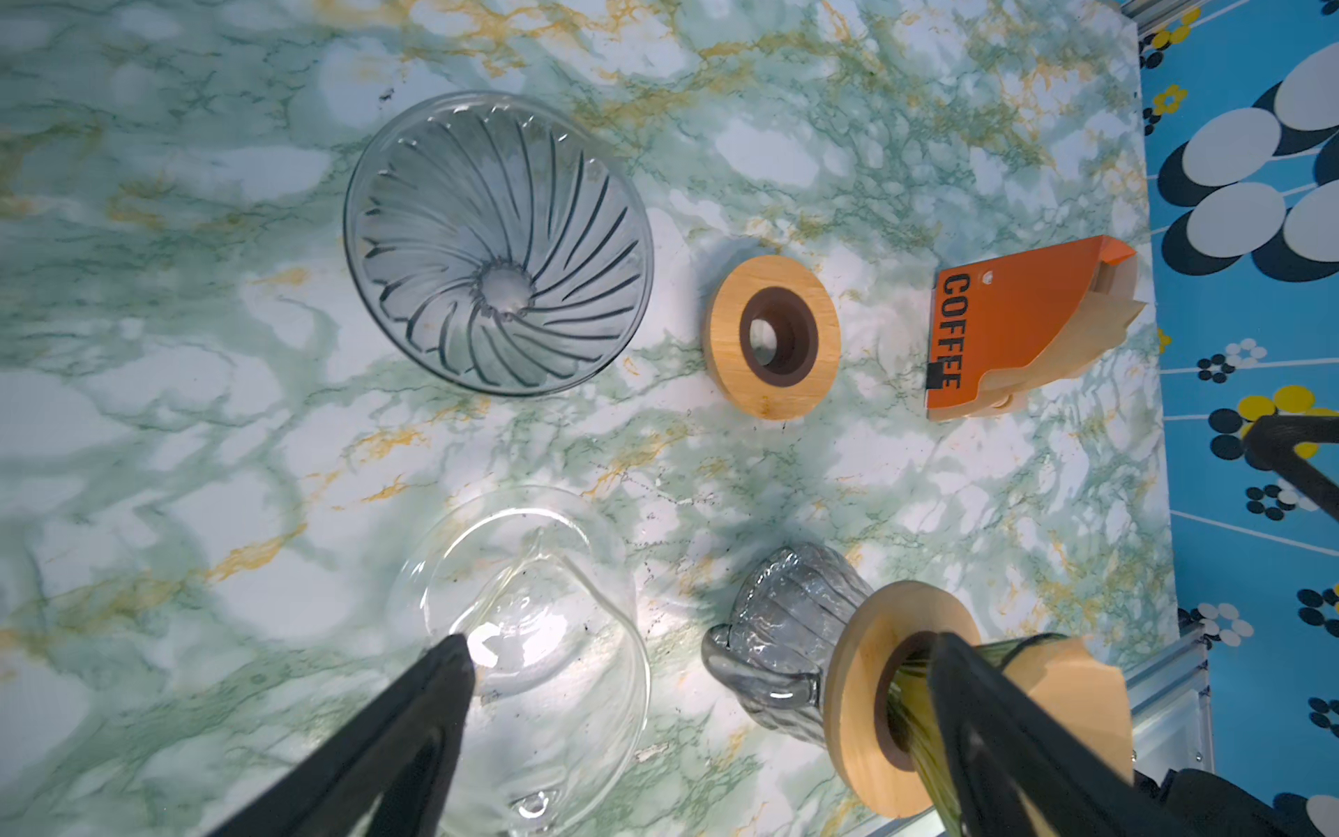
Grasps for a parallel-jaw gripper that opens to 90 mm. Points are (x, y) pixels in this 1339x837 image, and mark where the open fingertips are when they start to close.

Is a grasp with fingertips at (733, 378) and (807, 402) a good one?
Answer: No

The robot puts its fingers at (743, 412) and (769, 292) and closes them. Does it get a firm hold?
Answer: No

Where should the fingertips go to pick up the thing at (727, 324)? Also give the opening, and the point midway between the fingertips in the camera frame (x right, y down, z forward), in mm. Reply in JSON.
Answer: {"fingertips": [[761, 358], [787, 243]], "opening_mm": 79, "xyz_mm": [52, -56, 323]}

